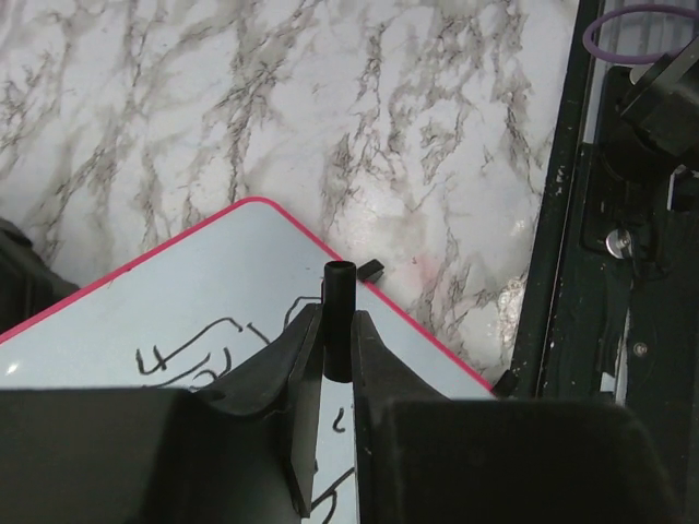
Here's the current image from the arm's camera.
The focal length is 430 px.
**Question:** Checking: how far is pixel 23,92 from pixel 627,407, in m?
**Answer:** A string stretched from pixel 23,92 to pixel 627,407 would measure 0.728 m.

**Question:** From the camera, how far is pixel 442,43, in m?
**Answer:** From the lens, pixel 442,43 is about 0.469 m away.

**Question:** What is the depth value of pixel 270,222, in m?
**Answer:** The camera is separated from pixel 270,222 by 0.400 m.

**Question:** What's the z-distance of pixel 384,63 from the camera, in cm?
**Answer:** The camera is separated from pixel 384,63 by 46.9 cm.

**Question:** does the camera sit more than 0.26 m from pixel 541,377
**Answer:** yes

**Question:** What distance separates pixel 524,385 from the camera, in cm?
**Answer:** Along the camera's viewing axis, pixel 524,385 is 38.3 cm out.

